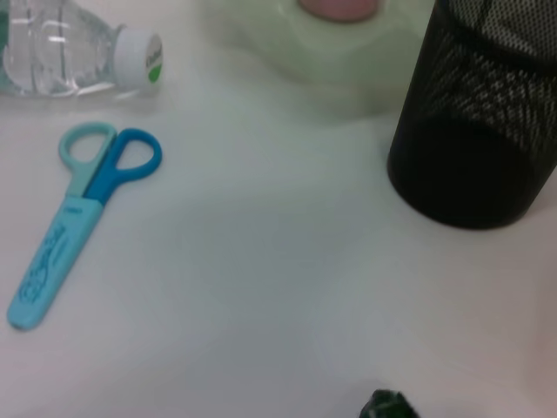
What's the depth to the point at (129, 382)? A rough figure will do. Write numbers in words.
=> twenty-one centimetres
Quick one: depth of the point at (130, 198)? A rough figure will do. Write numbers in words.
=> twenty-seven centimetres
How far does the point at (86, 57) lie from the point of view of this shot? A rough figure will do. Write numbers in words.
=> thirty centimetres
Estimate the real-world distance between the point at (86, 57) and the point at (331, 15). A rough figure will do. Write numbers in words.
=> seventeen centimetres
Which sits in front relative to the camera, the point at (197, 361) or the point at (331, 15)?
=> the point at (197, 361)
